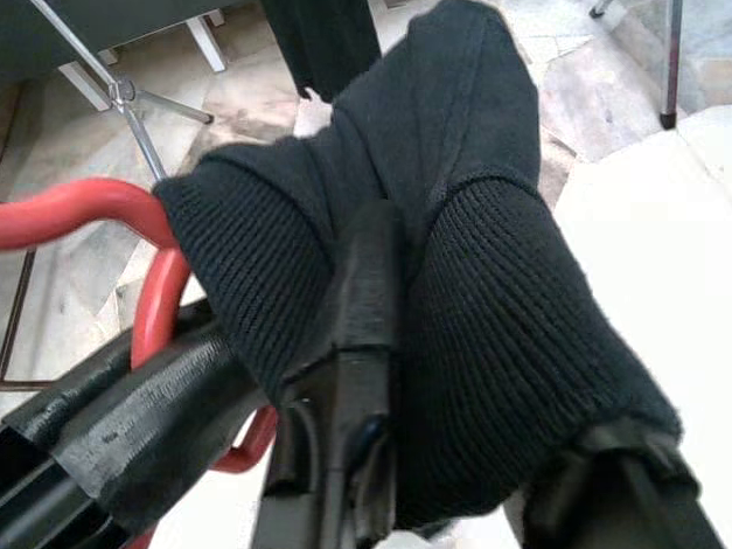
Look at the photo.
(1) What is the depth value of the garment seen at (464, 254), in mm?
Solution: It's 72 mm away.
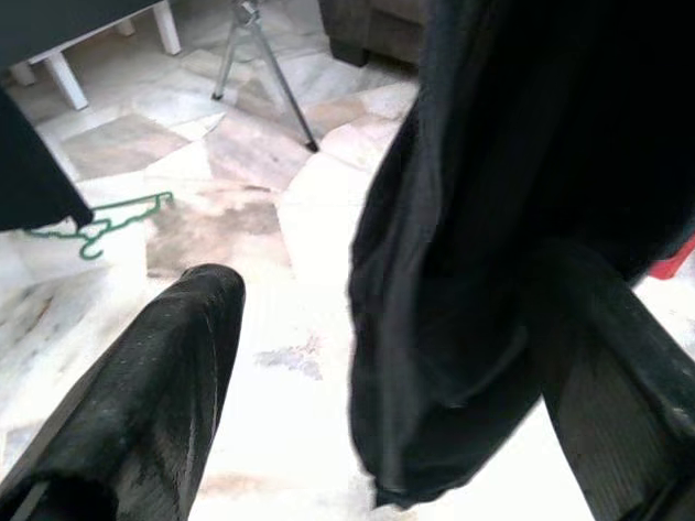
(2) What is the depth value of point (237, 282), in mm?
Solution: It's 101 mm away.
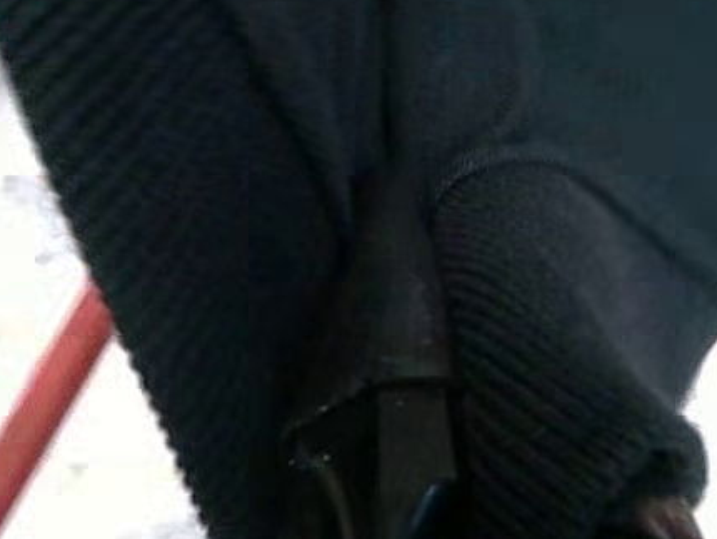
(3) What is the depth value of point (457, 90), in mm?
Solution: It's 99 mm away.
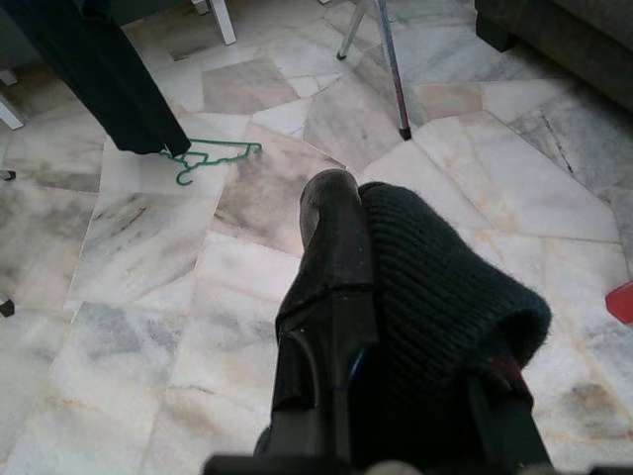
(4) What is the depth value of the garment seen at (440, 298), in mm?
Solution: It's 63 mm away.
